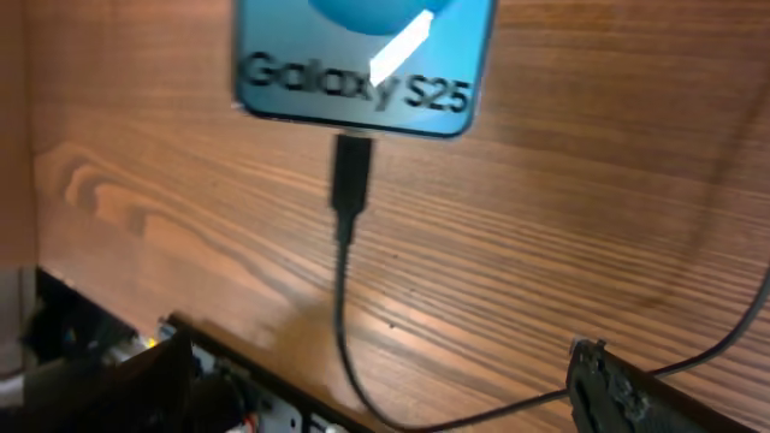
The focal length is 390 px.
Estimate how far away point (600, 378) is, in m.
0.082
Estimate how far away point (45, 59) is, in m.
0.582
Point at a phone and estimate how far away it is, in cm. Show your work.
Location: (362, 54)
Opposite edges: (232, 69), (483, 69)
Size in pixels = 483 - 232 = 251 px
Physical size ≈ 6.7 cm
Depth = focal length × physical size / size in pixels = 390 × 6.7 / 251 = 10.4 cm
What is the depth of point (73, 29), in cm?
53.3
